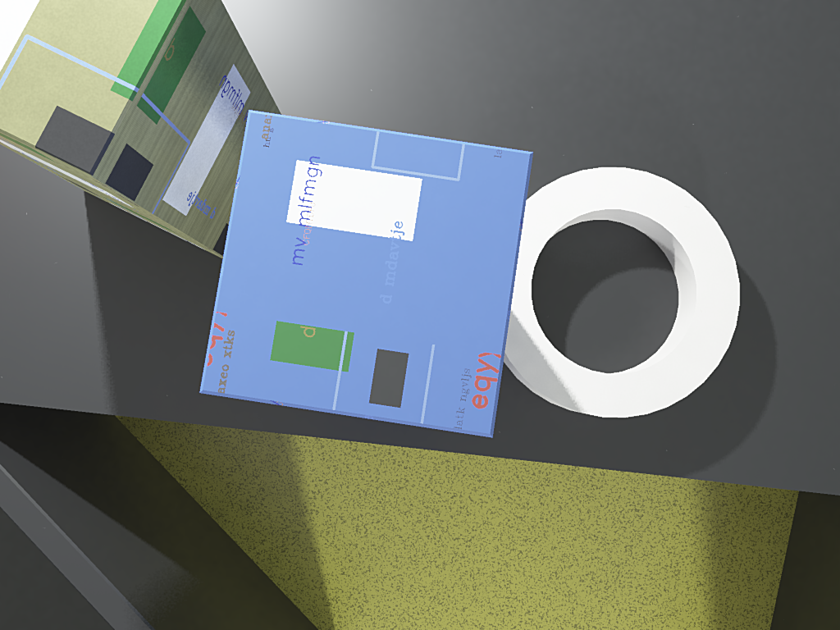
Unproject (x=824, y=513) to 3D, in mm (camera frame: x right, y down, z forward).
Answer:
(265, 130, 499)

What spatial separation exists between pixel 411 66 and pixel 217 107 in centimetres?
14.6

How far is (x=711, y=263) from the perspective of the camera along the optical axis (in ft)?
1.146

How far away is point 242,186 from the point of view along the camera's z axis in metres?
0.177

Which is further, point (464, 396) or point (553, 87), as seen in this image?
point (553, 87)

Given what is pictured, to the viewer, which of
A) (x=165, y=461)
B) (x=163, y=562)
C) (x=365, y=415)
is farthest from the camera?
(x=165, y=461)

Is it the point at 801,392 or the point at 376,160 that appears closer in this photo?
the point at 376,160

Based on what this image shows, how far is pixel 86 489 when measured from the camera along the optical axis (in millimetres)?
417

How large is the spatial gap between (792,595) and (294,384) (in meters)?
0.472

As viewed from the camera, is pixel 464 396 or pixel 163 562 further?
pixel 163 562

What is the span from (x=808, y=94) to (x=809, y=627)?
1.081ft

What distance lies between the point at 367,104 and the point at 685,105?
0.521 feet

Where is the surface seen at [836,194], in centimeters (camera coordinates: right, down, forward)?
(20.6, -5.9, 37.7)

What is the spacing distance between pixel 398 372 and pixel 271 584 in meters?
0.403

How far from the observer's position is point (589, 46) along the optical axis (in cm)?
38.2

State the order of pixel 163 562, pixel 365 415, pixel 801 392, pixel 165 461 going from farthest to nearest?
pixel 165 461, pixel 163 562, pixel 801 392, pixel 365 415

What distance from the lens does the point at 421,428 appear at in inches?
14.45

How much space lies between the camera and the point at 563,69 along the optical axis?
381 mm

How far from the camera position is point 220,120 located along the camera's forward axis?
0.270m

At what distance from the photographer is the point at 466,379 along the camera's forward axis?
17.4 centimetres

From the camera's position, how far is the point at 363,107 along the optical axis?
1.246 ft

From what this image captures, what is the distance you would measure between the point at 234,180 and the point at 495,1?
17.0 centimetres

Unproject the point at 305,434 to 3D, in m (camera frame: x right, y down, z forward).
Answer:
(-0.055, 0.057, 0.367)
